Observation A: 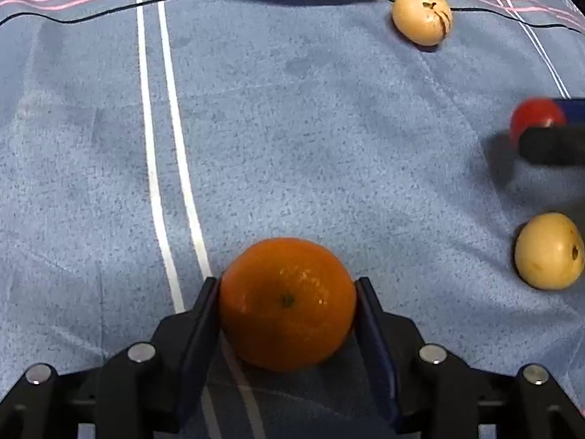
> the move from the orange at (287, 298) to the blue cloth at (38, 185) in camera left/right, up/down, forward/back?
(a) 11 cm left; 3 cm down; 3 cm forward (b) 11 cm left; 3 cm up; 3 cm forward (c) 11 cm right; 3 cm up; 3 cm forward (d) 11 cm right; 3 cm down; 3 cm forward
b
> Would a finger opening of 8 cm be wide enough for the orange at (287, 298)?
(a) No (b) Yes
b
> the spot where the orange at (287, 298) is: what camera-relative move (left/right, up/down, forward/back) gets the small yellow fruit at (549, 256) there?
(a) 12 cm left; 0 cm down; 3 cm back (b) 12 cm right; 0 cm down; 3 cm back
a
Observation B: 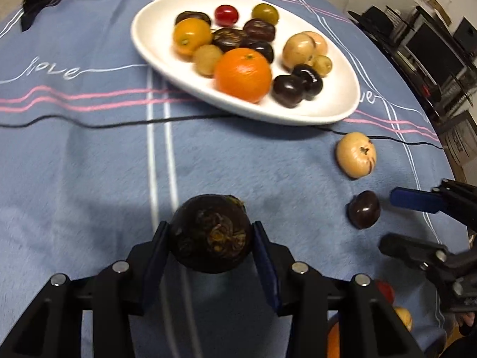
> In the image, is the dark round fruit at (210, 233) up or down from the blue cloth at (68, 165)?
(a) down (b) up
a
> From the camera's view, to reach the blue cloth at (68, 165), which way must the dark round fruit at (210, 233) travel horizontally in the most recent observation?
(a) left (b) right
a
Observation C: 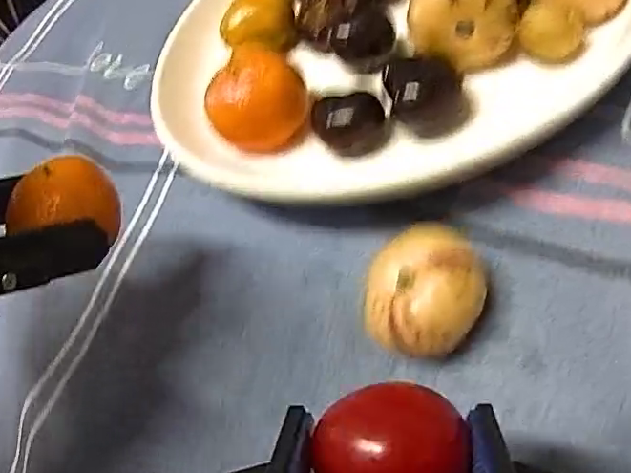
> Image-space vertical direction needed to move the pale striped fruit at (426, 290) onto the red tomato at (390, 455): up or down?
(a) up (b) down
b
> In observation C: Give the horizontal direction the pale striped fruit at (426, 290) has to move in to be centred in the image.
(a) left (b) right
a
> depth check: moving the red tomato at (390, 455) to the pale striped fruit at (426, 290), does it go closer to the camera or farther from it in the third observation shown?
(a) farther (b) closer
a
